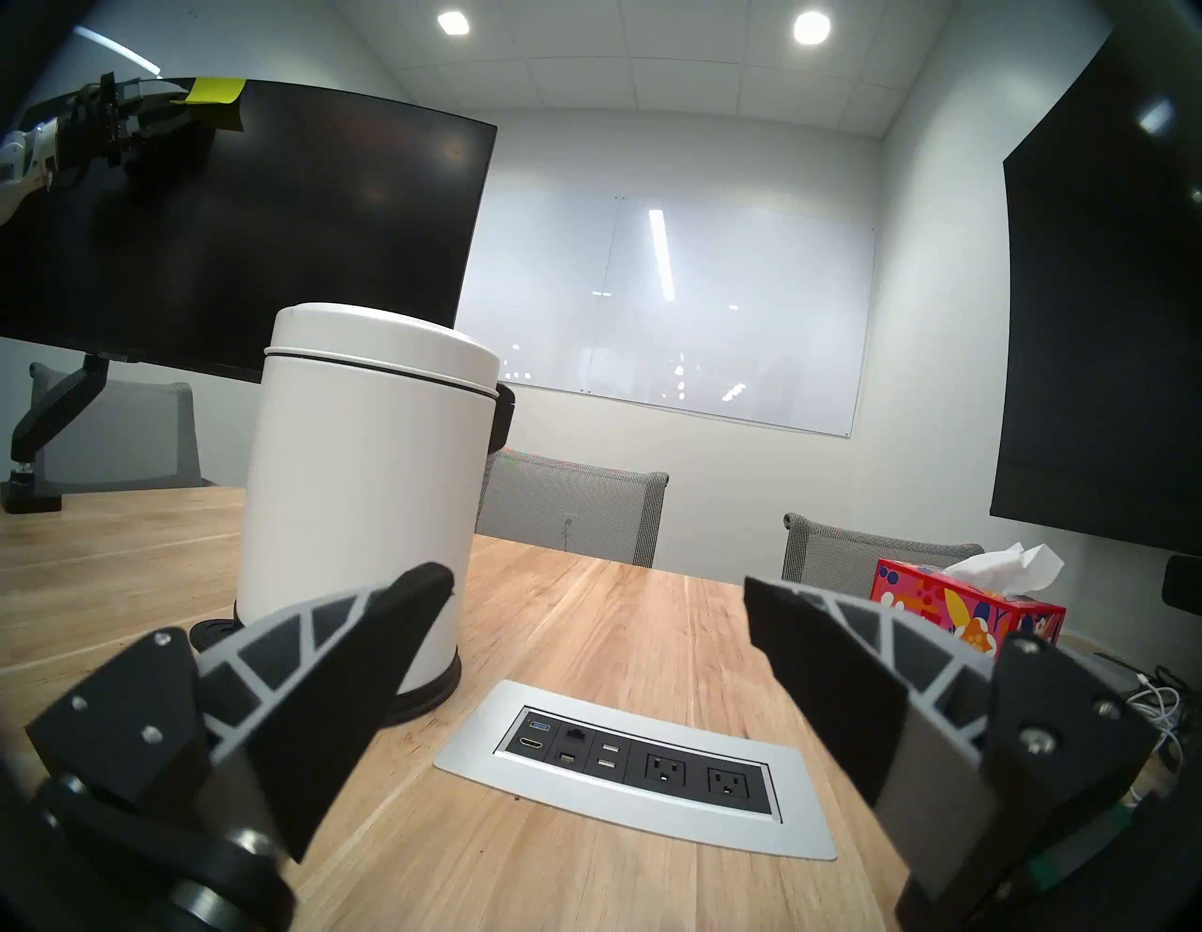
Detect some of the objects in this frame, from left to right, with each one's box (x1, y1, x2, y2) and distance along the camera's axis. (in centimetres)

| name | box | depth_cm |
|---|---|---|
| black monitor | [0, 81, 496, 381] | 43.5 |
| yellow sticky note | [182, 77, 246, 104] | 37.3 |
| white trash can | [235, 303, 513, 724] | 26.5 |
| whiteboard | [457, 186, 875, 436] | 247.3 |
| gray mesh chair | [477, 448, 669, 567] | 99.6 |
| gray mesh chair | [782, 513, 984, 598] | 86.8 |
| red tissue box | [871, 559, 1065, 656] | 44.8 |

